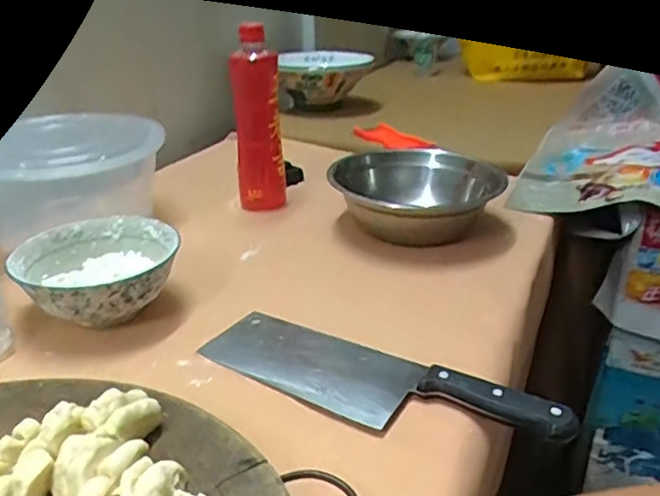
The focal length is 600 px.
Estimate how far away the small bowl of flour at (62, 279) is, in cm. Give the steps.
Endpoints: (5, 271), (180, 245)
Actual size: about 16.7 cm
Size in pixels = sqrt((180 - 5)^2 + (271 - 245)^2) = 177 px
Distance = focal length * actual size / size in pixels = 600 * 16.7 / 177 = 56.6 cm
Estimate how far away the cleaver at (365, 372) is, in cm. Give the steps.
Endpoints: (213, 338), (567, 441)
Actual size: about 28.2 cm
Size in pixels = sqrt((567 - 213)^2 + (441 - 338)^2) = 369 px
Distance = focal length * actual size / size in pixels = 600 * 28.2 / 369 = 45.9 cm
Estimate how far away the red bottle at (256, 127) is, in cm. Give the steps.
Endpoints: (250, 21), (262, 211)
Actual size: about 24.0 cm
Size in pixels = sqrt((262 - 250)^2 + (211 - 21)^2) = 190 px
Distance = focal length * actual size / size in pixels = 600 * 24.0 / 190 = 75.8 cm
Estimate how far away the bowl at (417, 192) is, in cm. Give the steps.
Endpoints: (327, 180), (508, 180)
Actual size: about 21.6 cm
Size in pixels = 508 - 327 = 181 px
Distance = focal length * actual size / size in pixels = 600 * 21.6 / 181 = 71.6 cm
